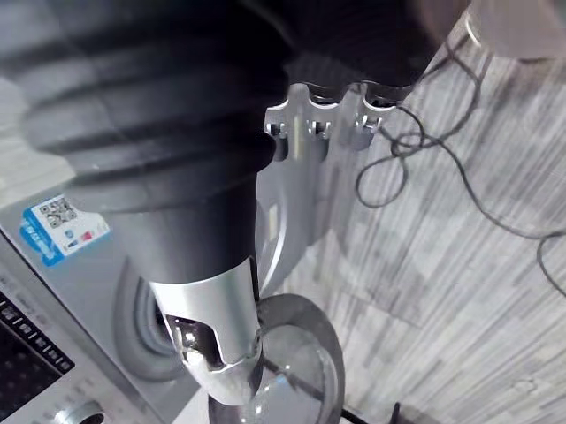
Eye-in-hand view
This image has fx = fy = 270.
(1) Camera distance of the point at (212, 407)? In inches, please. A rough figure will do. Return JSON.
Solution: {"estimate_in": 21}
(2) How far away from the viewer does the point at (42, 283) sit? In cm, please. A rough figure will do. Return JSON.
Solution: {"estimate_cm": 26}
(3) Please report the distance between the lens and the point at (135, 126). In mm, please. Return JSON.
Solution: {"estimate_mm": 47}
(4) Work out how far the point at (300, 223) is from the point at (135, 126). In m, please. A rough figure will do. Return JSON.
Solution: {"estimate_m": 0.79}
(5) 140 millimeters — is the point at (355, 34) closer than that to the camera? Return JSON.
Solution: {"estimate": true}
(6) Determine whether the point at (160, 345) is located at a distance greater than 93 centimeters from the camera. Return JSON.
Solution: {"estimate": false}
